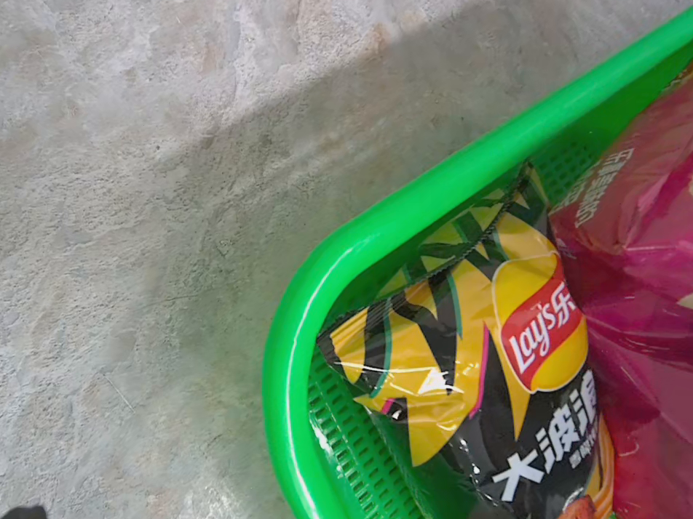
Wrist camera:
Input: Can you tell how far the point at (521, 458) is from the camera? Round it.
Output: Approximately 0.22 metres.
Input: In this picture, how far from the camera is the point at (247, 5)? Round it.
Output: 0.26 metres or so.
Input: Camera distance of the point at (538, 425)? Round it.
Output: Close to 0.22 metres.
